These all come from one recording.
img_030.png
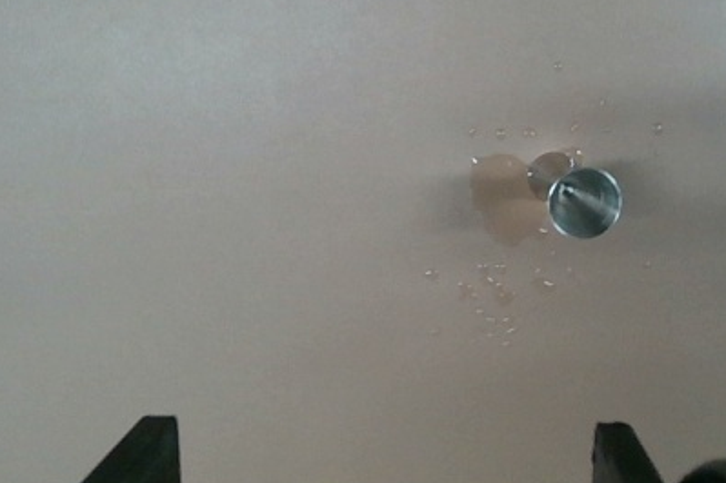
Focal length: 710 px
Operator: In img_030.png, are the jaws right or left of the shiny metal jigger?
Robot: Left.
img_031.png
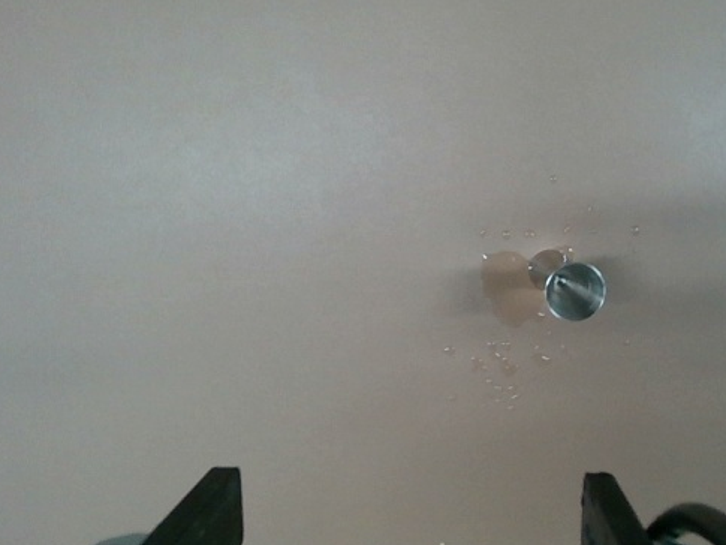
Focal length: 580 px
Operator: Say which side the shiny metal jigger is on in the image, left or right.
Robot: Right.
